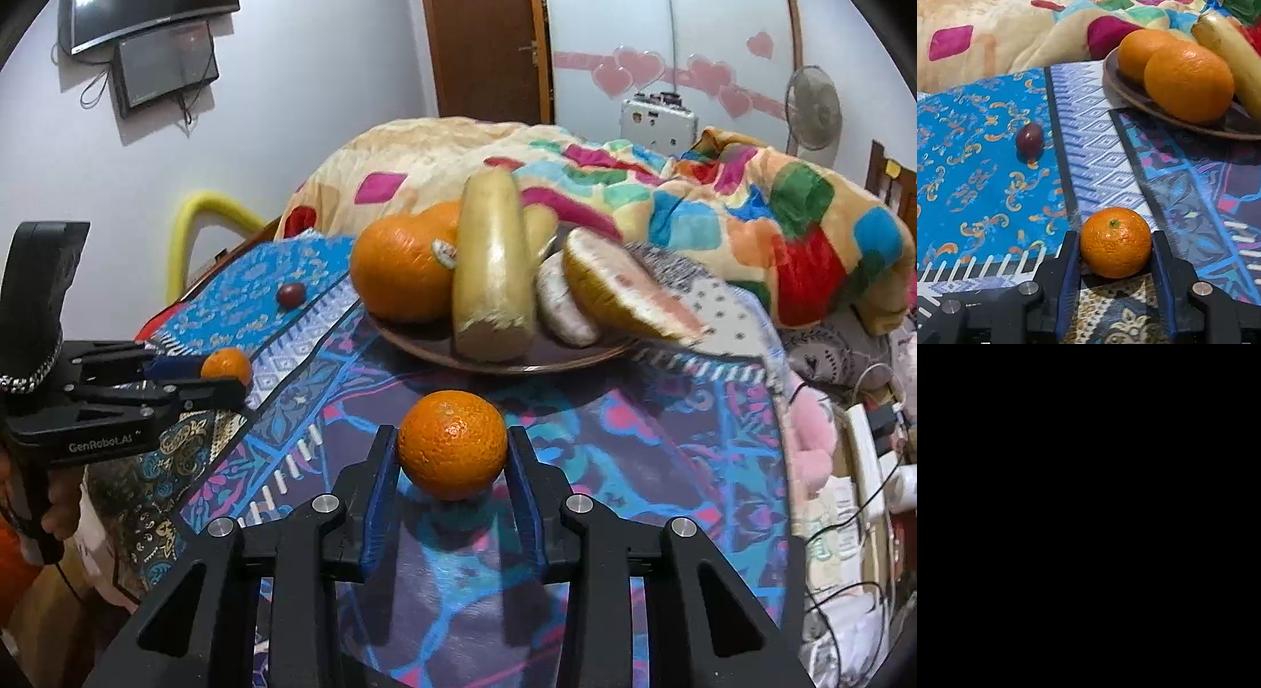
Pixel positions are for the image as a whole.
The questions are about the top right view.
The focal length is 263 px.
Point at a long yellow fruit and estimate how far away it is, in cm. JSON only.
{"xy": [1240, 69], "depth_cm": 17.2}
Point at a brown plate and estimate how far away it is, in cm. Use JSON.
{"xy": [1201, 131], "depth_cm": 17.1}
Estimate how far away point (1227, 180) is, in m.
0.17
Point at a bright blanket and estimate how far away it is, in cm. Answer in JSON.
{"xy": [1014, 22], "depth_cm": 41.0}
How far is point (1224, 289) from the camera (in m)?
0.12
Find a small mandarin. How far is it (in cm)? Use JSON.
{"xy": [1116, 254], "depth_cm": 10.6}
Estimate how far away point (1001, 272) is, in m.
0.12
